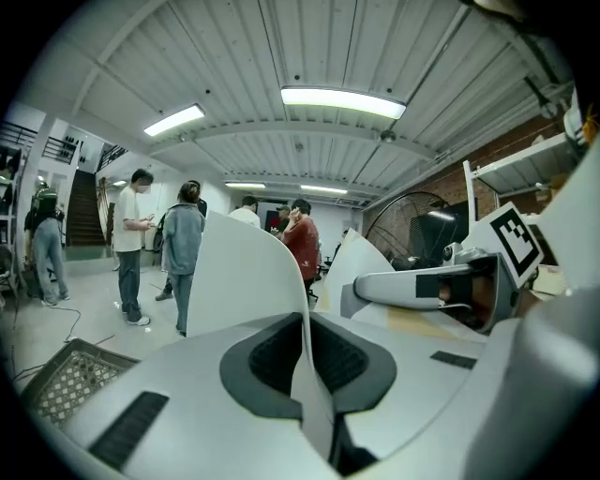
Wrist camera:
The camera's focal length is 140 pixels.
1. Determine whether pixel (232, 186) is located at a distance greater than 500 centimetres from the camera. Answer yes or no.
no
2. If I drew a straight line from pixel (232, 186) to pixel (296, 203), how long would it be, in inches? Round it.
around 122 inches
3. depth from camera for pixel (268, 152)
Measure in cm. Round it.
around 268 centimetres
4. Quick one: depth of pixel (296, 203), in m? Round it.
around 1.59 metres
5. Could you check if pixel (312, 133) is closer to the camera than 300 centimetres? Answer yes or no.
yes
